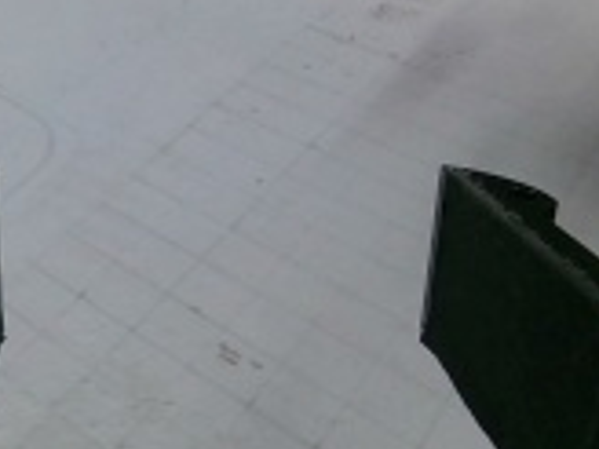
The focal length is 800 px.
Work out how far the surface at 440,407 is from the camera's viewpoint. A rough figure will do. Tell me briefly. Roughly 0.26 m.
What is the distance between the camera and the surface at 279,96? A rough figure will do. Tell me briefly. Close to 0.36 m.
Need depth of the surface at 111,355 from the camera. A rough figure will do. Tell me briefly. About 0.26 m.
